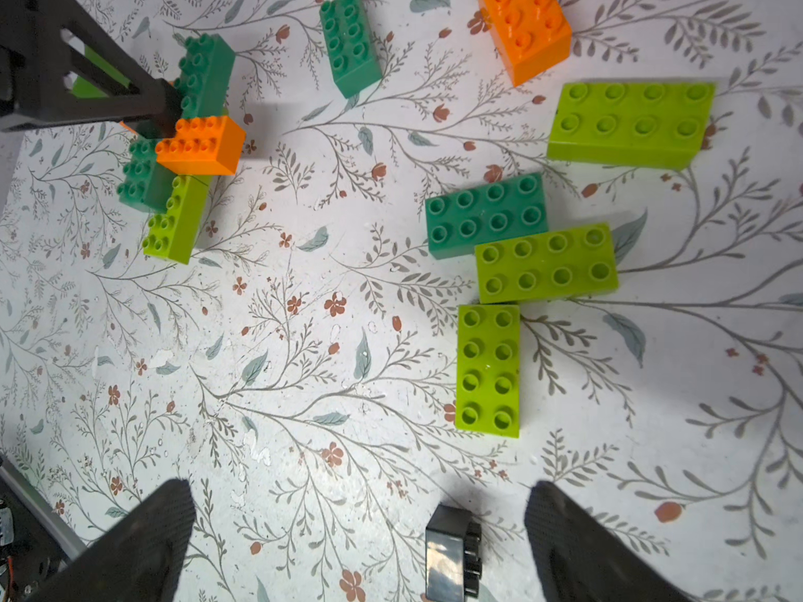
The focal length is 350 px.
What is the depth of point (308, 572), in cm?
23.7
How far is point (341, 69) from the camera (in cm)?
24.9
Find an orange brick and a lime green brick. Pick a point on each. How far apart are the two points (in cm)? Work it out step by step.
Orange brick: at (203, 149), depth ≈ 24.3 cm
Lime green brick: at (487, 413), depth ≈ 18.3 cm
Offset across the image ≈ 23.4 cm
Depth offset = 24.3 - 18.3 = 6.0 cm
Distance = sqrt(offset across the image^2 + depth offset^2) = sqrt(23.4^2 + 6.0^2) = 24.2 cm
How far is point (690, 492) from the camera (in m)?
0.162
